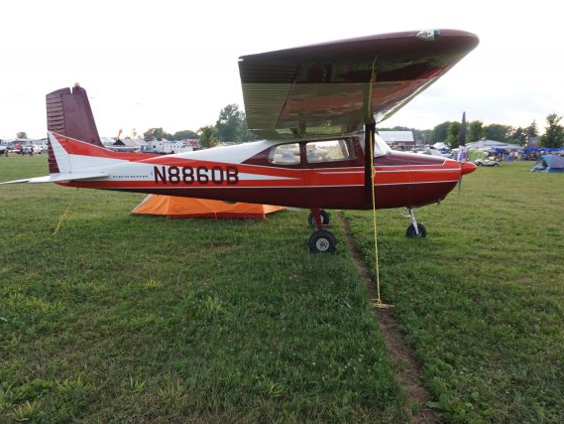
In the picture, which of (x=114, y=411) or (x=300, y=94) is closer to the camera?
(x=114, y=411)

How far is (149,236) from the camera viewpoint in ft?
21.5

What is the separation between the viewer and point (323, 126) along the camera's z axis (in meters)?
5.60

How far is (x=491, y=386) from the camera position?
256 cm

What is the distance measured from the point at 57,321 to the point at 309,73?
11.8ft

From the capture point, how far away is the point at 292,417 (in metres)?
2.28

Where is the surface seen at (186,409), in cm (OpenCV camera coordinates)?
(-66, 137, 238)

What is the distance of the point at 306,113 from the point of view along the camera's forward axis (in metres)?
4.94

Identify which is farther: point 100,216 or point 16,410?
point 100,216

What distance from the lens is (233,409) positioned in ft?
7.77

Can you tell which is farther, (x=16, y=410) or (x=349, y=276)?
(x=349, y=276)

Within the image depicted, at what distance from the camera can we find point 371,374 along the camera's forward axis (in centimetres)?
268

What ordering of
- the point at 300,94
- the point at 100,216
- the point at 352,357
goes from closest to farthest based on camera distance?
1. the point at 352,357
2. the point at 300,94
3. the point at 100,216

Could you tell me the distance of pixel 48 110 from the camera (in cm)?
633

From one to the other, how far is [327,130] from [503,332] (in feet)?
12.6

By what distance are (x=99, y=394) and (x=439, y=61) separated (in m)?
4.07

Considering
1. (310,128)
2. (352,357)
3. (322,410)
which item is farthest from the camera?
(310,128)

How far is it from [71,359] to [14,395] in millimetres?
452

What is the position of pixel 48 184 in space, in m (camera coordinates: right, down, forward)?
(-9.92, -1.18, 14.63)

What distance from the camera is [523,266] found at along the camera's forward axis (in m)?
5.07

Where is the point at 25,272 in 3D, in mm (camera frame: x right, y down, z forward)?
(-3539, 834, 4764)

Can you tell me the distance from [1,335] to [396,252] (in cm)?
523

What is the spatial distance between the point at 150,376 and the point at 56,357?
94 cm
